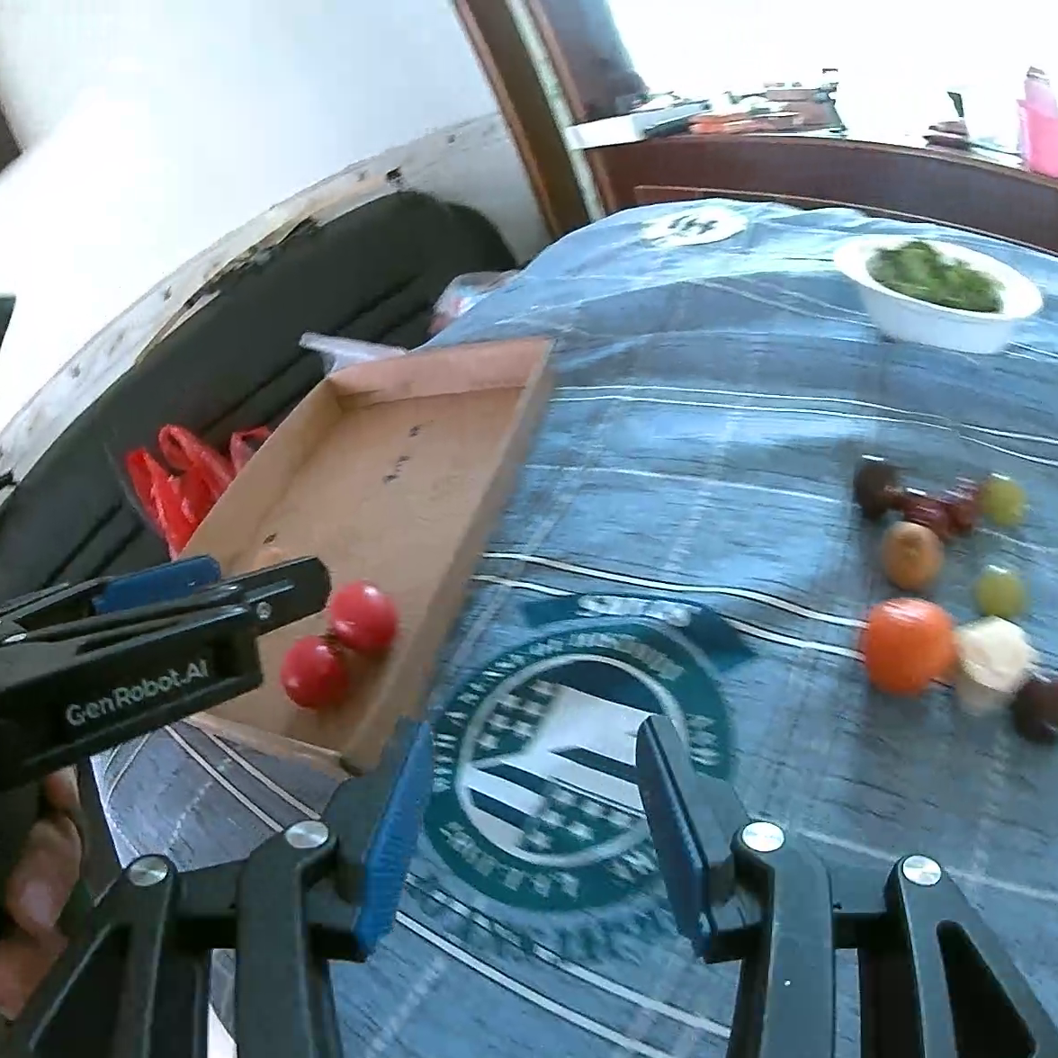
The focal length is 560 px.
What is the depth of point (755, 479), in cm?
25.6
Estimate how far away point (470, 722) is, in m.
0.22
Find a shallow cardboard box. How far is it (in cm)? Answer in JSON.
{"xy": [385, 477], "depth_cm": 35.3}
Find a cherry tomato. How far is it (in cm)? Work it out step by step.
Position in the image: (360, 611)
Edges: (343, 643), (382, 591)
Apparent size = √((382 − 343)² + (643 − 591)²) = 65 px
Actual size ≈ 3.0 cm
Distance from the camera = focal length × actual size ÷ apparent size = 560 × 3.0 ÷ 65 = 25.8 cm
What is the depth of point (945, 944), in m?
0.05
